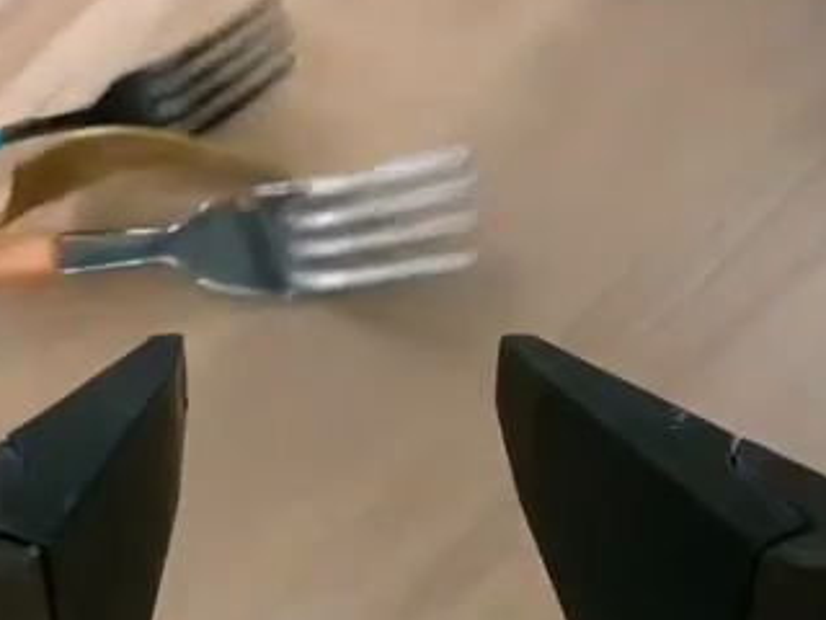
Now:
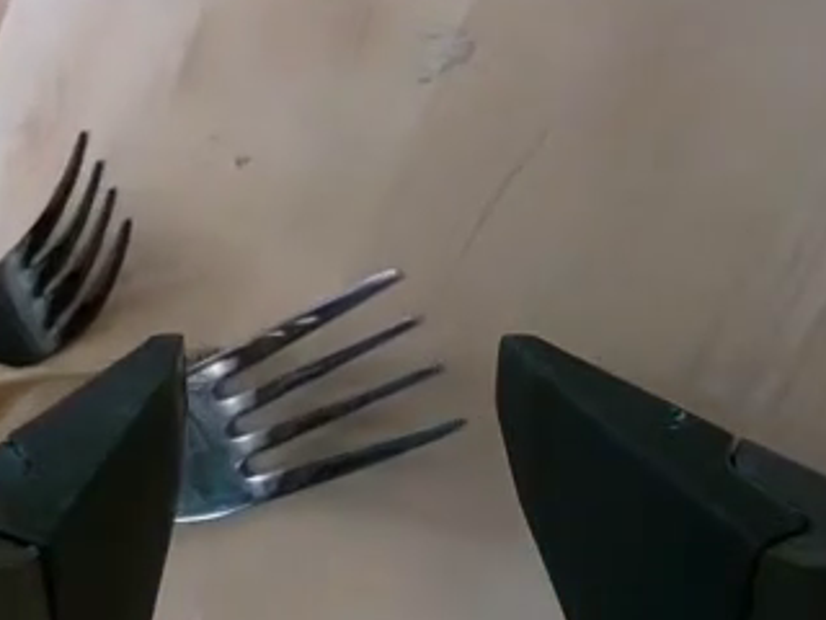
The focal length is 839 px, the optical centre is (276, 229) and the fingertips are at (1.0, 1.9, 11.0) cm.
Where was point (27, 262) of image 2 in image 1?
[170, 72]
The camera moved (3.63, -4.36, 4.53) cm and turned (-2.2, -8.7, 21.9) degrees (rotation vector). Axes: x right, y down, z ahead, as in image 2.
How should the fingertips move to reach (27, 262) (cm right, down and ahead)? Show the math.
In image 1: (170, 72)
Lens distortion: small
With the camera's turn undone = (170, 72) rotated by (2.2, 8.7, -21.9) degrees = (238, 68)
Disparity in x = 238 - 27 = 211 px
Pixels from centre = 238 - 276 = -38 px
Depth = (focal length * move right - pixels from centre * move ahead) / disparity = (839 * 3.63 - (-38) * 4.53) / 211 = (3045.57 - (-172.14)) / 211 = 3217.71 / 211 = 15.2 cm
Right of the camera = (x - centre x) * depth / focal length = (27 - 276) * 15.2 / 839 = -4.5 cm
Down from the camera = (y - centre y) * depth / focal length = (262 - 229) * 15.2 / 839 = 0.6 cm
From the fingertips = (right, down, depth) - fingertips = (-4.5, 0.6, 15.2) - (1.0, 1.9, 11.0) = (-5.5, -1.3, 4.2) cm
Would closing now pinch that exact spot? no
